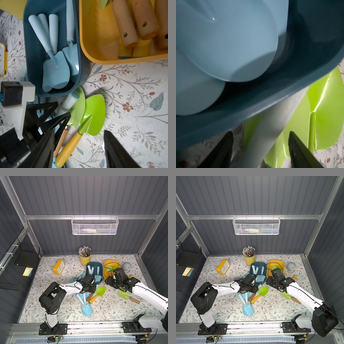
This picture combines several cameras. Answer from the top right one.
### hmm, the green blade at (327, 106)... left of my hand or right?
right

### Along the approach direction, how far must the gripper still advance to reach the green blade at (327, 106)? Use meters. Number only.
0.034

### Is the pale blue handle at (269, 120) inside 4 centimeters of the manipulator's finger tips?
Yep.

